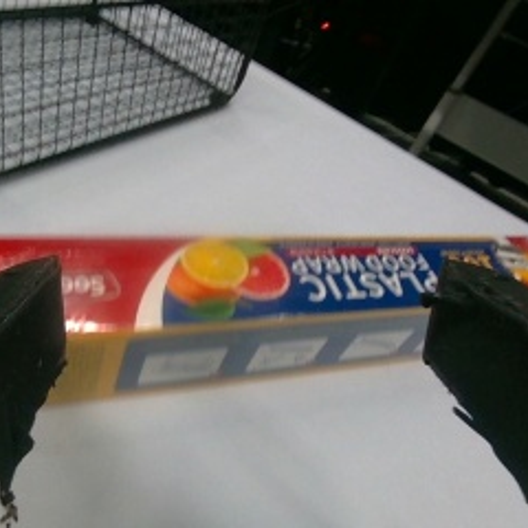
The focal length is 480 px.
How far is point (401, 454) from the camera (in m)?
0.23
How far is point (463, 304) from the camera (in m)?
0.08
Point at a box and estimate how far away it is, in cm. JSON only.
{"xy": [196, 311], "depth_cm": 19.2}
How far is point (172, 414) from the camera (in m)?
0.21
